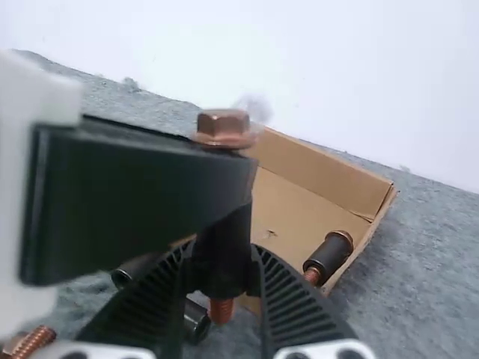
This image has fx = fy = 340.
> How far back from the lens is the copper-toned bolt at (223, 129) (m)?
0.102m
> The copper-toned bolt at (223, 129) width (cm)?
1.2cm
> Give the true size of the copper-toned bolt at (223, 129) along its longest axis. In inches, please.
0.7in
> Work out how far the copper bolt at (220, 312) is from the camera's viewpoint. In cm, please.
12.3cm
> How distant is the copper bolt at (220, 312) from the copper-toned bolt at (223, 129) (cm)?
6.7cm
